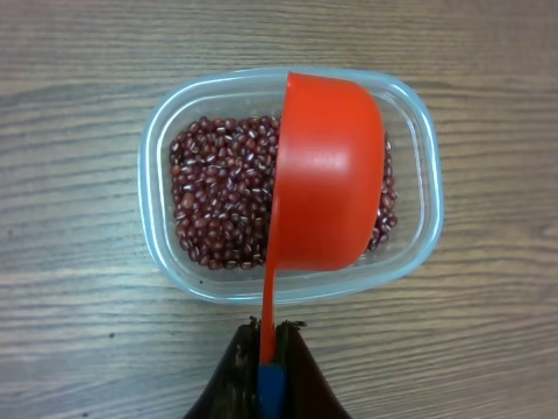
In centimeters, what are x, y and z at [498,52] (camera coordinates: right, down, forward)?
(17.9, -12.8, 30.5)

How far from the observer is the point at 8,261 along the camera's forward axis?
23.2cm

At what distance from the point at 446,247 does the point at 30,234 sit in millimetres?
290

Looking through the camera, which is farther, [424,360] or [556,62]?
[556,62]

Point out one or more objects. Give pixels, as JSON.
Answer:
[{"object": "clear tub", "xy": [157, 227]}, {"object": "red scoop", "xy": [329, 175]}]

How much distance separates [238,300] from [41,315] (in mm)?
139

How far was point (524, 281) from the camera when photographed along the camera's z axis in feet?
0.989

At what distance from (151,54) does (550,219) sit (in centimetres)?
33.4

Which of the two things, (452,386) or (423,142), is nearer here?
(423,142)

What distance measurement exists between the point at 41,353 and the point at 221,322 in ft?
0.368

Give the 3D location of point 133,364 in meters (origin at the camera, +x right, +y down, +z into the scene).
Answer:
(-0.094, 0.100, 0.243)

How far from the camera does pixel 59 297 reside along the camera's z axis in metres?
0.237

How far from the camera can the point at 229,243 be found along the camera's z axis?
8.76 inches

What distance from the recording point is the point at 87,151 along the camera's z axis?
0.798ft

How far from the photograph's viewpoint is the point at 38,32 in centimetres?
24.0

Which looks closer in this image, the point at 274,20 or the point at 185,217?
the point at 185,217

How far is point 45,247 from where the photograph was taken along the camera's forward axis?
236mm

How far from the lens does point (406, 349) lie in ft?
0.919
